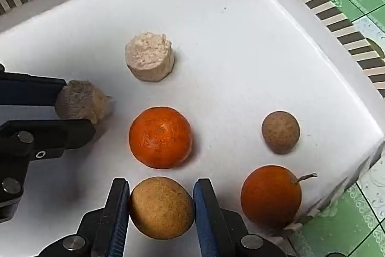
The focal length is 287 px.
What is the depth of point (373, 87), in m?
0.15
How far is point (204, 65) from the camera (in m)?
0.19
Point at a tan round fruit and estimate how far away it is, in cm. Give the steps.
Pixel: (162, 207)
Edges: (162, 176), (162, 240)
Apparent size = 240 - 176 = 64 px
Physical size ≈ 2.6 cm
Distance = focal length · physical size / apparent size = 287 · 2.6 / 64 = 11.7 cm
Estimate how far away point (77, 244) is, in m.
0.08
